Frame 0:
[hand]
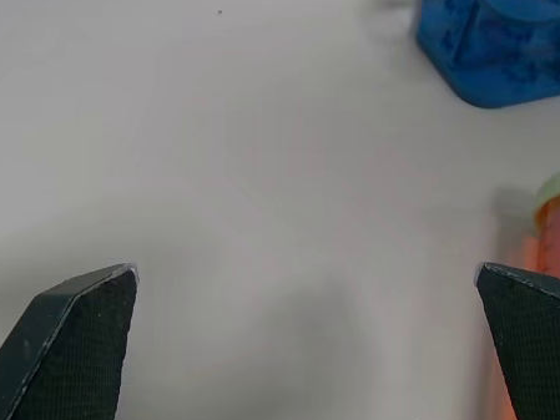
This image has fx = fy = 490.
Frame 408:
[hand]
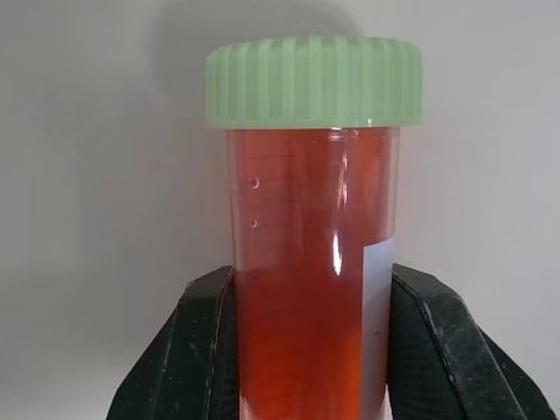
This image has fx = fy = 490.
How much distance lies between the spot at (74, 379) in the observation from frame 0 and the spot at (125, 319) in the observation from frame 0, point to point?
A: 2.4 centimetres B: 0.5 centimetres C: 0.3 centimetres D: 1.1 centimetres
A: 2.4 centimetres
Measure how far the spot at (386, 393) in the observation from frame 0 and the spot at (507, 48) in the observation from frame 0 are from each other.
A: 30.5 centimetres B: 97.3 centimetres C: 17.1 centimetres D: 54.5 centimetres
C: 17.1 centimetres
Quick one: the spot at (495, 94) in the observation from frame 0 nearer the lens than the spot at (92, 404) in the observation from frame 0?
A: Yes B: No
B: No
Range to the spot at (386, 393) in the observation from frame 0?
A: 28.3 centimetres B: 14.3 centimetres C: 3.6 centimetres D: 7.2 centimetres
B: 14.3 centimetres
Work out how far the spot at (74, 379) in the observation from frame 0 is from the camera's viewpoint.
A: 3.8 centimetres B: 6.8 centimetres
B: 6.8 centimetres
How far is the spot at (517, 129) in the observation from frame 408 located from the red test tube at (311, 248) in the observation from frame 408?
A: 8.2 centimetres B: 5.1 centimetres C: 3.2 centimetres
B: 5.1 centimetres
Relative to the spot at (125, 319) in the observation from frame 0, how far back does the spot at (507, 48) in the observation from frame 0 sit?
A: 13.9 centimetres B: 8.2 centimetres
A: 13.9 centimetres
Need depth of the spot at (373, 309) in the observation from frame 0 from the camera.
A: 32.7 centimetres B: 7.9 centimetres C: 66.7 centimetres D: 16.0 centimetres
D: 16.0 centimetres
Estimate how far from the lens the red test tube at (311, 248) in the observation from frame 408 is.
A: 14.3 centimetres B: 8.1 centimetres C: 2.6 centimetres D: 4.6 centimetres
B: 8.1 centimetres
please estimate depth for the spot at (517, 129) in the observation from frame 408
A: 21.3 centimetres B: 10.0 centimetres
B: 10.0 centimetres
